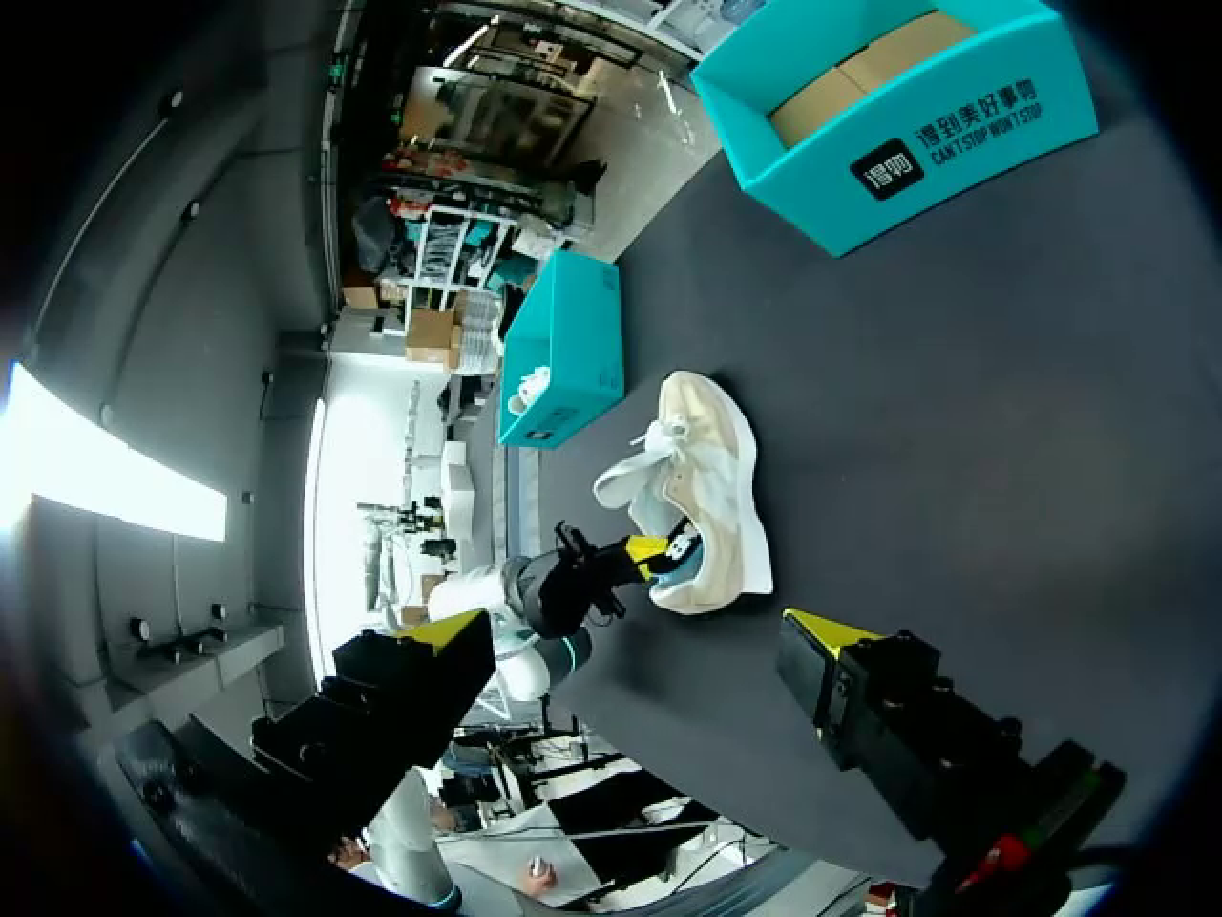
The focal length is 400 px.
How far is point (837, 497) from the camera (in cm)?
33.8
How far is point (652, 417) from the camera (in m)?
0.613
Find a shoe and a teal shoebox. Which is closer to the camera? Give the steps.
Shoe: pixel (694, 469), depth ~ 39.8 cm
Teal shoebox: pixel (566, 333), depth ~ 64.4 cm
Comparison: 39.8 < 64.4
Answer: shoe
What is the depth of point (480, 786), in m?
3.203
